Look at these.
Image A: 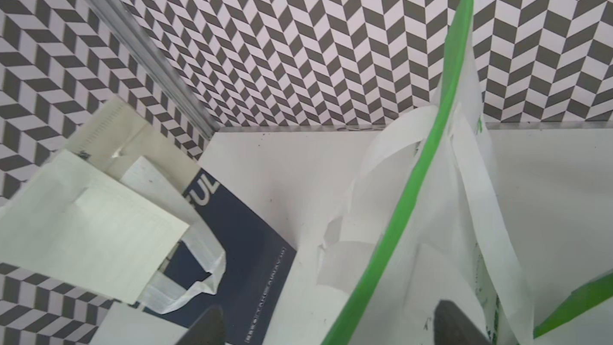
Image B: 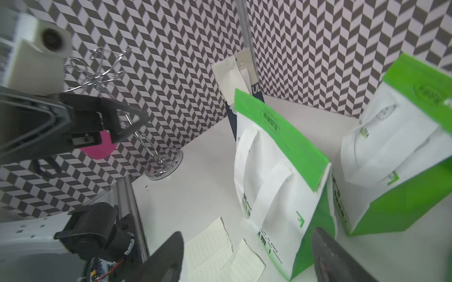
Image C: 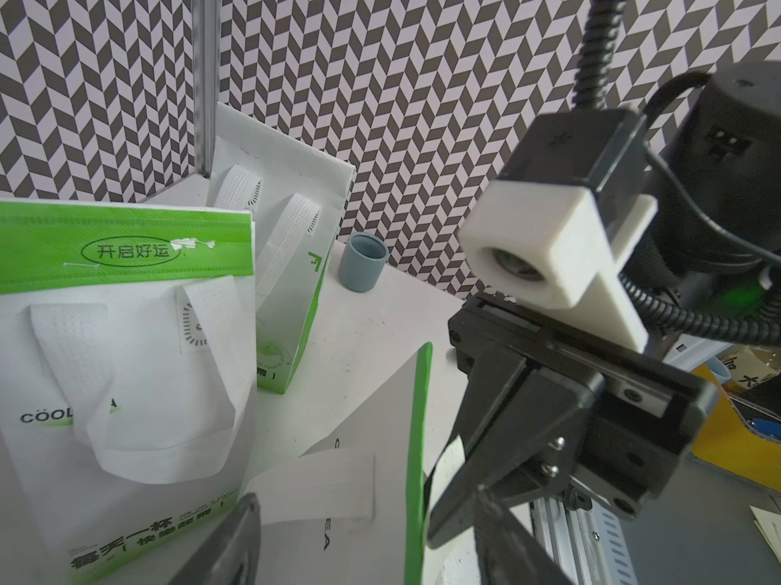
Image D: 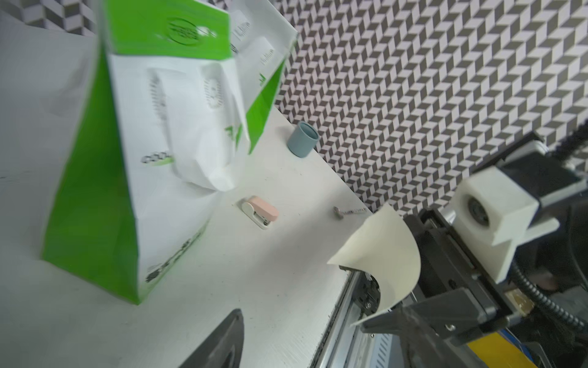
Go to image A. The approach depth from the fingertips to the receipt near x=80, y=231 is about 9.4 centimeters.
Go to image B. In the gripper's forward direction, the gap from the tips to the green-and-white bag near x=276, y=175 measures 9.0 centimeters.
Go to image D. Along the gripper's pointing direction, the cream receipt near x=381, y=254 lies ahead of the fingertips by 6.4 centimeters.
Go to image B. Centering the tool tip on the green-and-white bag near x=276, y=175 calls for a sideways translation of 4.1 centimeters to the right.
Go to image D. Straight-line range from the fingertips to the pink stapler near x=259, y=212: 31.7 centimeters.
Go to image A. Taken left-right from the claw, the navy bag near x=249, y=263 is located 8.1 centimeters to the left.
